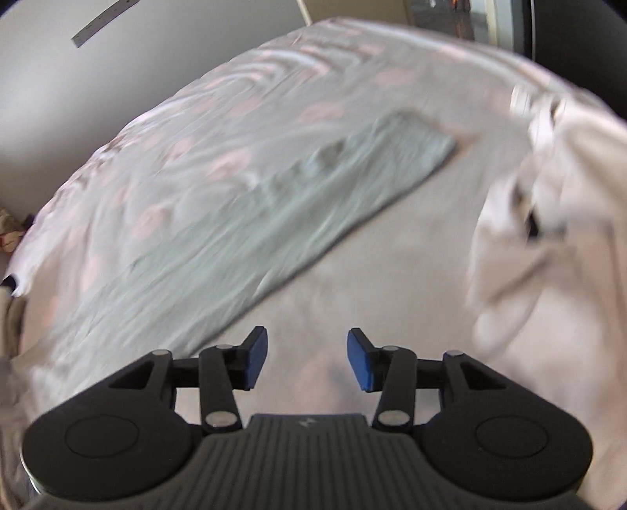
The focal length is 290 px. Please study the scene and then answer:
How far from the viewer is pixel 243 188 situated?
0.355 metres

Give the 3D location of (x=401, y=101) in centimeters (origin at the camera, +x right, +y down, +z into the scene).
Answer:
(13.1, -23.0, 35.4)

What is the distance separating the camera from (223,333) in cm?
25.9

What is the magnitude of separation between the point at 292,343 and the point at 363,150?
228mm

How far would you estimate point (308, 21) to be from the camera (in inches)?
48.98

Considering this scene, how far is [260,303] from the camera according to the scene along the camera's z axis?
26.4cm

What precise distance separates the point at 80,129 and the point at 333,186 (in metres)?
1.854

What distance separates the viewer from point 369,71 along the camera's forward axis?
428 mm

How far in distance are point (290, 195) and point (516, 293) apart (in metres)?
0.246

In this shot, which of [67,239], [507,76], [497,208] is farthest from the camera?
[67,239]

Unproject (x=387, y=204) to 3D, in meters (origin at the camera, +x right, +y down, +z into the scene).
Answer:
(0.076, -0.057, 0.273)

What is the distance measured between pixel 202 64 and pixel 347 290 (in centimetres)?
170.4

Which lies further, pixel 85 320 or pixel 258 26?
pixel 258 26

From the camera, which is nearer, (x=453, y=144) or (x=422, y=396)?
(x=422, y=396)

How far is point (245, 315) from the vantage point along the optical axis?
262 millimetres

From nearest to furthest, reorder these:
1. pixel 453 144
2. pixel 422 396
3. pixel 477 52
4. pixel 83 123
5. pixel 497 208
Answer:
pixel 422 396, pixel 497 208, pixel 453 144, pixel 477 52, pixel 83 123

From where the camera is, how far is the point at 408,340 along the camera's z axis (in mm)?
205

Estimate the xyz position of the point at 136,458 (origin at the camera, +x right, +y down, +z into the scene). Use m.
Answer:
(-0.032, 0.036, 0.039)

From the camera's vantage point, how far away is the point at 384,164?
0.982ft

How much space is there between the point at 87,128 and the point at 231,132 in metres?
1.581

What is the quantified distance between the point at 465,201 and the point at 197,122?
1.785 ft

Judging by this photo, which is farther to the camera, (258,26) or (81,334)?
(258,26)

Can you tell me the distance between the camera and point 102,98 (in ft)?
3.922
